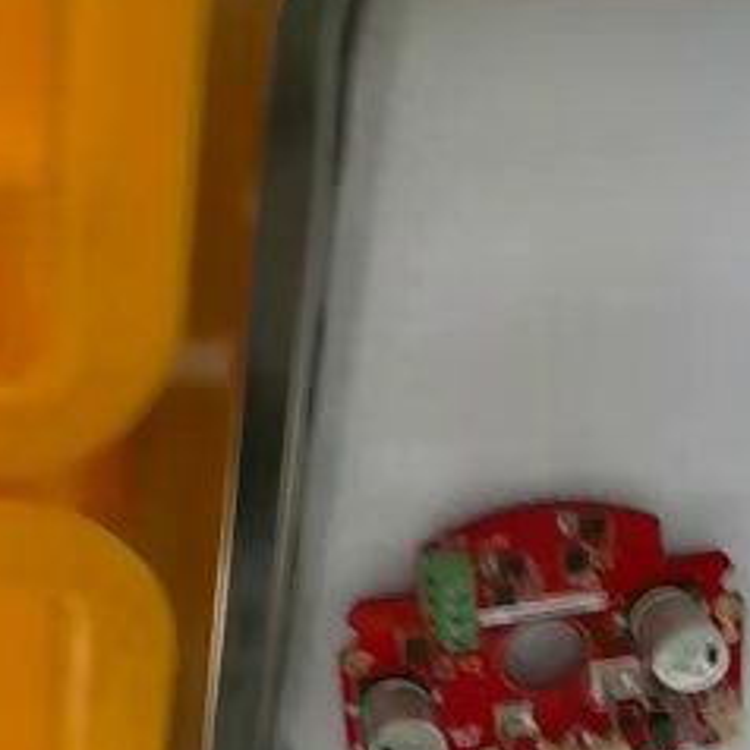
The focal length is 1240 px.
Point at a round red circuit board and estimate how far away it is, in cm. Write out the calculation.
Location: (505, 660)
Edges: (344, 722), (742, 612)
Apparent size = √((742 - 344)² + (722 - 612)²) = 413 px
Physical size ≈ 9.3 cm
Depth = focal length × physical size / apparent size = 1240 × 9.3 / 413 = 27.9 cm
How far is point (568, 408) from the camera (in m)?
0.258
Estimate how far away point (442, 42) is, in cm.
22.5
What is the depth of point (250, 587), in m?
0.242
